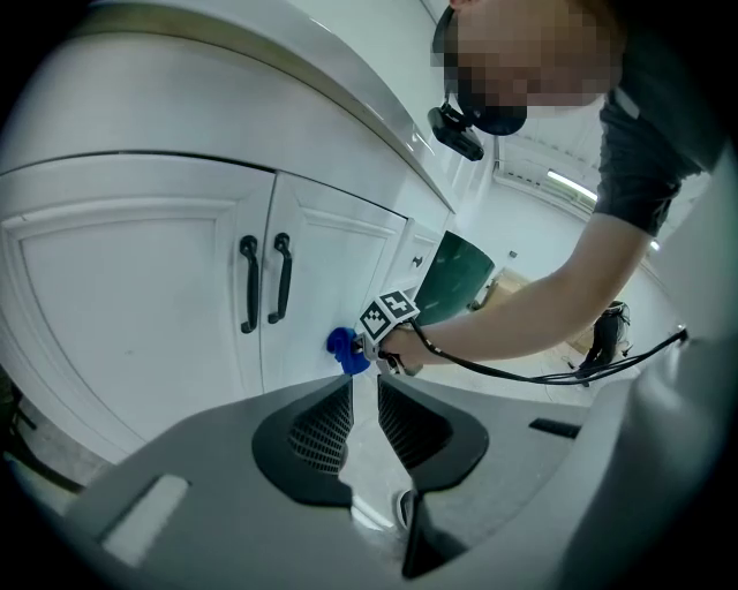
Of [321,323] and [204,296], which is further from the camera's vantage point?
[321,323]

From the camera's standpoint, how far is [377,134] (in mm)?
201

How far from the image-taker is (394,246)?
16.13 inches

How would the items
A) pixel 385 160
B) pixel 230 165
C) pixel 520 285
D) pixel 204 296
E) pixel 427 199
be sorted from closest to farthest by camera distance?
pixel 230 165 → pixel 204 296 → pixel 385 160 → pixel 427 199 → pixel 520 285

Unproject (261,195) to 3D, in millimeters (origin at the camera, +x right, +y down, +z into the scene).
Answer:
(-108, -100, 148)

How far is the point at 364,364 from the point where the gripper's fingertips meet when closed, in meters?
0.317

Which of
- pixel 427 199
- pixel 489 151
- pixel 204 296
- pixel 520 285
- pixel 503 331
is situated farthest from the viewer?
pixel 489 151

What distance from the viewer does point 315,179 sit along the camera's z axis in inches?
7.20

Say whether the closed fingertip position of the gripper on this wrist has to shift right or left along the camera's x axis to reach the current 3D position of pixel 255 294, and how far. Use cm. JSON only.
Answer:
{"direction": "left", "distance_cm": 13.0}

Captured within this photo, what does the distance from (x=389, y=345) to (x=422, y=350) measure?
0.200 feet

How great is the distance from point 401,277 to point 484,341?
1.107 ft

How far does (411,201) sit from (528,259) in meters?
4.938

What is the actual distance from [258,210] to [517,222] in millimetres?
5180

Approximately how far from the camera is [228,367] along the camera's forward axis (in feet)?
0.681

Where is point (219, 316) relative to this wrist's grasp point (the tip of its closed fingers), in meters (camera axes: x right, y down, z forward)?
(-0.184, -0.025, 0.061)

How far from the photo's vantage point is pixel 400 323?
0.944 ft

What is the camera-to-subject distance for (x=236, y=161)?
11.4 centimetres

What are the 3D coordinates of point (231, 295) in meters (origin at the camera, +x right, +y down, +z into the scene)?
(-0.158, 0.003, 0.173)

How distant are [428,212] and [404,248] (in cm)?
14.3

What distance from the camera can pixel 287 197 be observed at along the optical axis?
171mm

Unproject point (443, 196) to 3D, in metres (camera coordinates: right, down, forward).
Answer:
(0.224, -0.284, 0.450)

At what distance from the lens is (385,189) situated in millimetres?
283

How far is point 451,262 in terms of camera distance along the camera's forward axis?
87.3 cm

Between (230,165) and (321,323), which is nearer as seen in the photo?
(230,165)

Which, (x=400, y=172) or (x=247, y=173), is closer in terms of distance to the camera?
(x=247, y=173)

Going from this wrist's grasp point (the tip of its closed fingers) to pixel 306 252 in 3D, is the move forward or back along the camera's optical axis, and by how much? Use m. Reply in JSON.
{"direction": "forward", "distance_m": 0.122}

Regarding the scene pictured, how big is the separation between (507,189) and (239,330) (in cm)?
542.6
